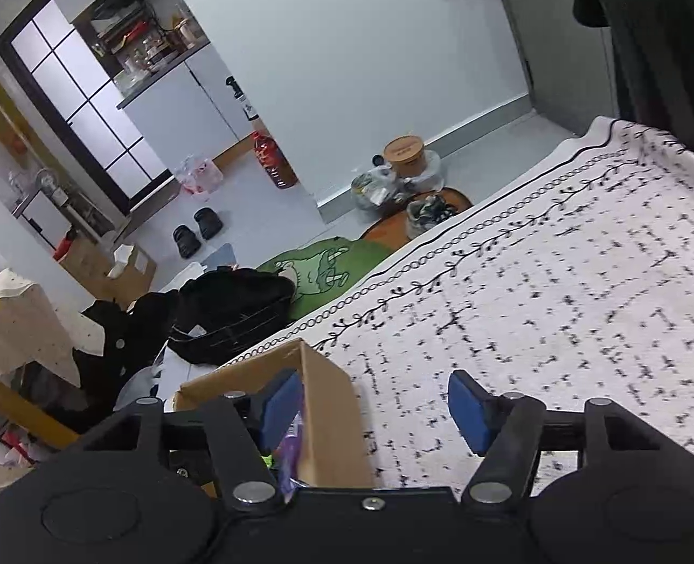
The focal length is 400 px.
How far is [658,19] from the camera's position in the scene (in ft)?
0.73

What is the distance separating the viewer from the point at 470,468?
276mm

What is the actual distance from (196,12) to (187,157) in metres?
1.46

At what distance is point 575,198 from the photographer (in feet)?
1.22

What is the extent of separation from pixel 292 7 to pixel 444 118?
646mm

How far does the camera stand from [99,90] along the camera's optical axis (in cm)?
222.4

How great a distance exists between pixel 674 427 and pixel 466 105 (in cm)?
131.8

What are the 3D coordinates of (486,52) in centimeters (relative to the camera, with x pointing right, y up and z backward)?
(46.4, 78.9, -115.5)

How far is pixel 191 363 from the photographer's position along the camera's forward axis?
3.437 feet

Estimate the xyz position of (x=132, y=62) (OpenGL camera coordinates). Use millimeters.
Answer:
(-1399, 1387, -2024)

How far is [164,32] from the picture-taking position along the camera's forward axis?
2001 mm

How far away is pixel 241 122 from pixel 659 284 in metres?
2.35

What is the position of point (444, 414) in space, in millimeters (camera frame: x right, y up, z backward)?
(80, -112, -317)

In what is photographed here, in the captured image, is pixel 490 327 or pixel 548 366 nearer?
pixel 548 366

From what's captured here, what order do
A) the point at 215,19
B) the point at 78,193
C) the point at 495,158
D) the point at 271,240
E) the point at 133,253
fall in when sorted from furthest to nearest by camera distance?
the point at 78,193 > the point at 133,253 > the point at 271,240 > the point at 495,158 > the point at 215,19

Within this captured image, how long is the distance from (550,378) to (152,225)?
102.25 inches

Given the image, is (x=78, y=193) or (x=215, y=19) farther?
(x=78, y=193)

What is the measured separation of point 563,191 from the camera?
0.38m

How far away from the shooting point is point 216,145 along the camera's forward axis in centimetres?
227.4

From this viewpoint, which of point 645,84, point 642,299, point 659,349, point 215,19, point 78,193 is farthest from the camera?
point 78,193

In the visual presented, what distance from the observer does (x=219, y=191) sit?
2125 mm

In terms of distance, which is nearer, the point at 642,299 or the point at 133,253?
the point at 642,299

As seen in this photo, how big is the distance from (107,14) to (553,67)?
2.60m
